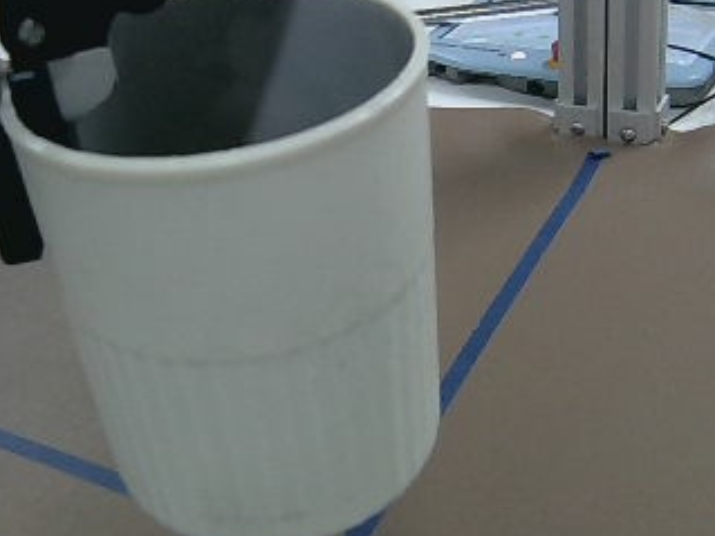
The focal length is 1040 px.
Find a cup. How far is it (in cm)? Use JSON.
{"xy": [236, 211], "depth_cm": 19.2}
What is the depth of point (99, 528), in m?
0.44
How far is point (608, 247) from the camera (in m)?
0.57
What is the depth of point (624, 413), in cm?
46.1
